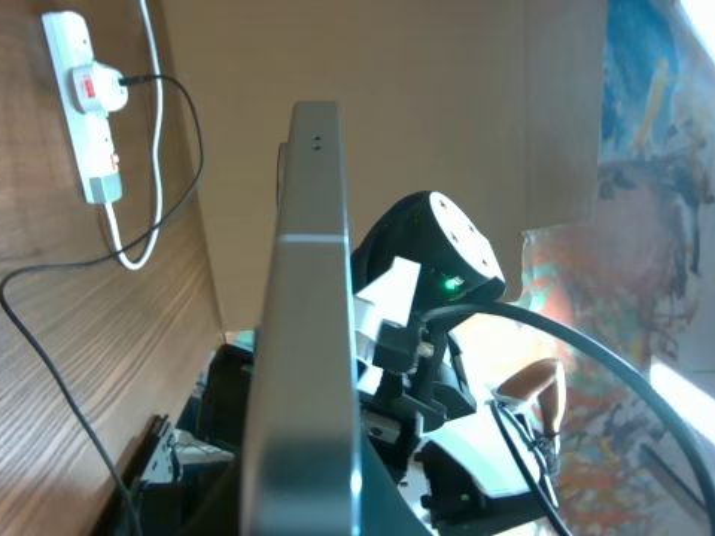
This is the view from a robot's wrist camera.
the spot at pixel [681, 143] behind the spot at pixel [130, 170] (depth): 1.996 meters.
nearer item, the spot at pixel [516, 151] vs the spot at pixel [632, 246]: The spot at pixel [516, 151].
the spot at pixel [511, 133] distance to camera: 0.935 meters.
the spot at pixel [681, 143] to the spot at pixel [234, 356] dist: 3.057 meters.
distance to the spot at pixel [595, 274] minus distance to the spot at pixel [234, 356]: 2.529 meters.
